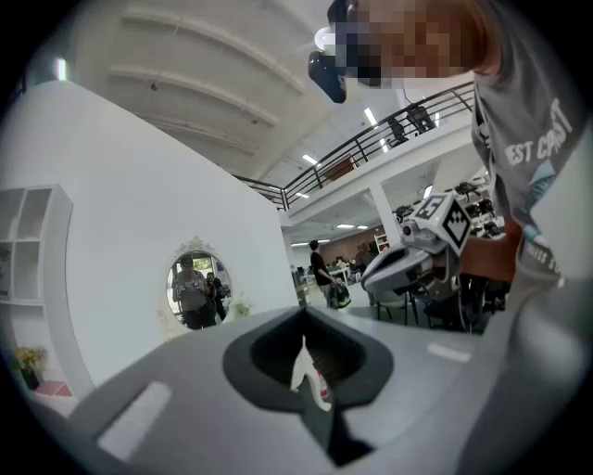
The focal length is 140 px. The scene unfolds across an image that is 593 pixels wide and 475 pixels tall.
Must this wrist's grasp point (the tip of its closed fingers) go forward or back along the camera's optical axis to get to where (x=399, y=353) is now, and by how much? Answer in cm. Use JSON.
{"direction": "back", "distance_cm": 6.8}

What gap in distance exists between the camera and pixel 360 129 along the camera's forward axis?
3.988 m

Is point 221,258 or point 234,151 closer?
point 221,258

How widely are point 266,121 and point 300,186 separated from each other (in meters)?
2.511

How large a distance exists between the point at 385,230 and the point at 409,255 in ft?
8.546

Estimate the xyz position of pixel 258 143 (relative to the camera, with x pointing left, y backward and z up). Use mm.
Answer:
(1493, -4471, 3495)

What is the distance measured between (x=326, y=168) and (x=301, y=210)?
130.6 cm

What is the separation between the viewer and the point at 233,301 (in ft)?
3.123

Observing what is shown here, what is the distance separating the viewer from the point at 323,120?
357.7 centimetres

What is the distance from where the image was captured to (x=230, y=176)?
1297mm

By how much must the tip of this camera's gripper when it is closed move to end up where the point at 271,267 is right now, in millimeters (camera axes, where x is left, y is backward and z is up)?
(282, -1246, -239)

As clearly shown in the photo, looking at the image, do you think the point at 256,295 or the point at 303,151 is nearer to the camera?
the point at 256,295

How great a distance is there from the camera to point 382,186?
8.435ft

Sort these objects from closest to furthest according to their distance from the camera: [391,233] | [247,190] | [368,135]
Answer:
1. [247,190]
2. [391,233]
3. [368,135]

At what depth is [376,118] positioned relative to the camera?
11.455ft

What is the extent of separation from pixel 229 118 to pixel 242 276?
4.864 meters

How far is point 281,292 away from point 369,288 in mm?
1295

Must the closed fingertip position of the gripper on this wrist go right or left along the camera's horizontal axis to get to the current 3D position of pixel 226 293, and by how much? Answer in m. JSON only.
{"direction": "left", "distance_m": 0.569}

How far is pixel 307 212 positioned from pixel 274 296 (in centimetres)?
277.3

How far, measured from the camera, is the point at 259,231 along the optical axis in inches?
54.54

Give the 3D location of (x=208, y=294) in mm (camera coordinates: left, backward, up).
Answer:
(654, -880, -412)

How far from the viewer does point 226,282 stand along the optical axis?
100.3cm

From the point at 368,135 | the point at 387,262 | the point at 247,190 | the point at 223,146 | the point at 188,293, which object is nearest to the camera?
the point at 387,262

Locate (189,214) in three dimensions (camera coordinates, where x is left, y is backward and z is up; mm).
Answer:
(833, -904, 179)

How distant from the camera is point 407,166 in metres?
2.065

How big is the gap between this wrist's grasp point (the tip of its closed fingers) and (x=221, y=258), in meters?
1.085

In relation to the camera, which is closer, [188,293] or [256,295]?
[188,293]
